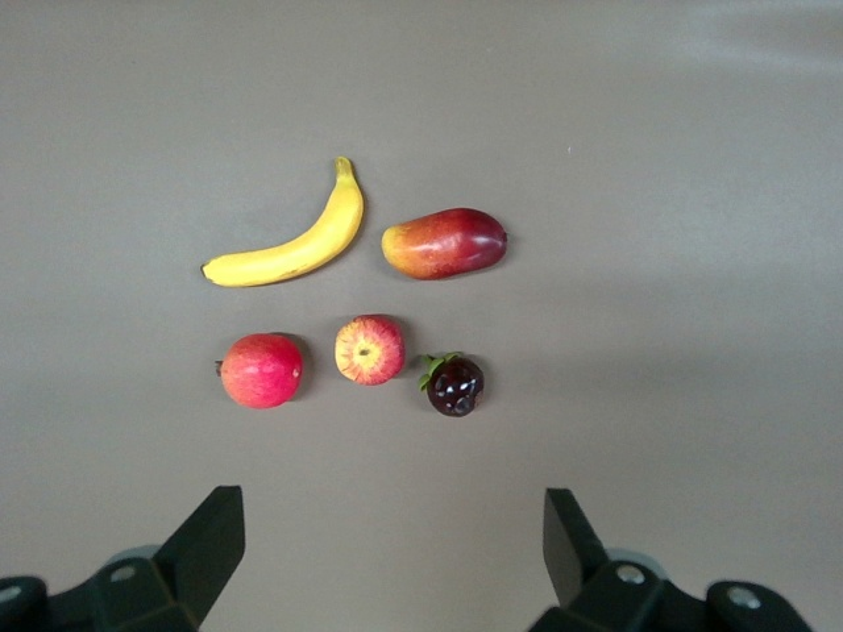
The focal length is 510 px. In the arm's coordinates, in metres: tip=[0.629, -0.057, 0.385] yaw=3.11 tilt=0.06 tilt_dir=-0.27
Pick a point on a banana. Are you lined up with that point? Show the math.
Banana: at (291, 260)
Where the gripper would land: (437, 352)
Error right in the picture ≈ -0.143 m
Error up in the picture ≈ 0.101 m
Picture right, in the arm's axes = (cos(yaw), sin(yaw)) = (cos(3.11), sin(3.11)) = (-1.000, 0.032)
Picture up, in the arm's axes = (-sin(yaw), cos(yaw)) = (-0.032, -1.000)
Move = error right · picture right + error up · picture up = -0.143 · (-1.000, 0.032) + 0.101 · (-0.032, -1.000) = (0.140, -0.106) m
Target = tip + move = (0.629, -0.057) + (0.140, -0.106) = (0.769, -0.163) m
Distance to move = √(0.140² + (-0.106)²) = 0.176 m
Lined up (within 0.02 m)? 0.176 ≥ 0.02, so no
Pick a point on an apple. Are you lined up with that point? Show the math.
Apple: at (370, 341)
Where the gripper would land: (437, 352)
Error right in the picture ≈ -0.062 m
Error up in the picture ≈ 0.020 m
Picture right, in the arm's axes = (cos(yaw), sin(yaw)) = (cos(3.11), sin(3.11)) = (-1.000, 0.032)
Picture up, in the arm's axes = (-sin(yaw), cos(yaw)) = (-0.032, -1.000)
Move = error right · picture right + error up · picture up = -0.062 · (-1.000, 0.032) + 0.020 · (-0.032, -1.000) = (0.061, -0.022) m
Target = tip + move = (0.629, -0.057) + (0.061, -0.022) = (0.690, -0.079) m
Distance to move = √(0.061² + (-0.022)²) = 0.065 m
Lined up (within 0.02 m)? 0.065 ≥ 0.02, so no
